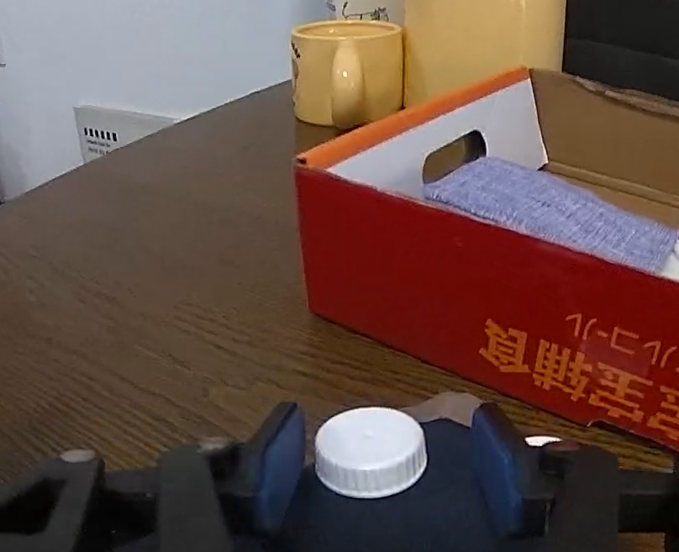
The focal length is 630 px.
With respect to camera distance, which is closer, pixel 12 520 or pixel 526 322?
pixel 12 520

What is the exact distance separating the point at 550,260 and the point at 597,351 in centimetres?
3.5

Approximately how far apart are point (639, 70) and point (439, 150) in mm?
330

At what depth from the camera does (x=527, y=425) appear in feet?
0.703

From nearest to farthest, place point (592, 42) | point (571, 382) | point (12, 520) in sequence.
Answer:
1. point (12, 520)
2. point (571, 382)
3. point (592, 42)

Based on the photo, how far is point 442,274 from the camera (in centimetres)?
21.7

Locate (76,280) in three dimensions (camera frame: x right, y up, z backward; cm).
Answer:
(-14.5, -0.3, -32.2)

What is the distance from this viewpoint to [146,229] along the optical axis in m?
0.369

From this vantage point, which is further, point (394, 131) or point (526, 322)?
point (394, 131)

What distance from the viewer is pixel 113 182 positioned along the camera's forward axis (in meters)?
0.442

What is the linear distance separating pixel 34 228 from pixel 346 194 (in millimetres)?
259

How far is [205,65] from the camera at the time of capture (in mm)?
1003

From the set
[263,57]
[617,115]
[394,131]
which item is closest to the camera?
[394,131]

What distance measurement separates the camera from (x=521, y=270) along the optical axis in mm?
194

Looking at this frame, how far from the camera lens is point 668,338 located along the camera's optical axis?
16.9 centimetres

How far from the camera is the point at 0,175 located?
65.20 inches

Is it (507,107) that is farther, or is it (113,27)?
(113,27)

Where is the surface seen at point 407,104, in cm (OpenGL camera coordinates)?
(5.8, 15.1, -53.4)

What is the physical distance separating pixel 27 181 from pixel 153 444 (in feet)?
5.222

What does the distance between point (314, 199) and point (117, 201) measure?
0.726 ft

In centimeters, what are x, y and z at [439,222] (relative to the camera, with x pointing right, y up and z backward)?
(3.3, 1.8, -20.7)

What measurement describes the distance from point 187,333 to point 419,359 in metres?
0.104

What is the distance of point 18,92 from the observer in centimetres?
140.4
